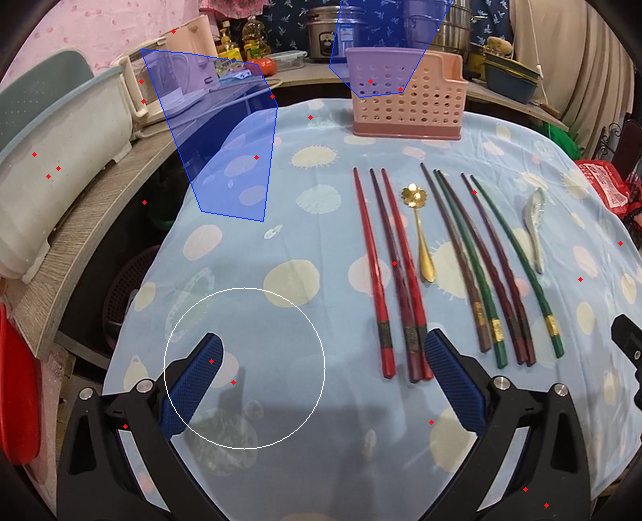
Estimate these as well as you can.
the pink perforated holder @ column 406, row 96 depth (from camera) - 292 mm
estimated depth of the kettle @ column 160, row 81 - 377 mm
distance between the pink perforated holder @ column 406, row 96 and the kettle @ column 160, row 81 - 553 mm
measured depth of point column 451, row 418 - 120 mm
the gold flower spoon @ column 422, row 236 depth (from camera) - 217 mm
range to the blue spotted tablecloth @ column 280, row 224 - 244 mm
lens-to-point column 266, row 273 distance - 209 mm
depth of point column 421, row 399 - 134 mm
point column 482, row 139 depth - 333 mm
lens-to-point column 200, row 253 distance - 230 mm
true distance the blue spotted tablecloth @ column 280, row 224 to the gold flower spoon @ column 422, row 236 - 138 mm
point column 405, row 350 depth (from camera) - 158 mm
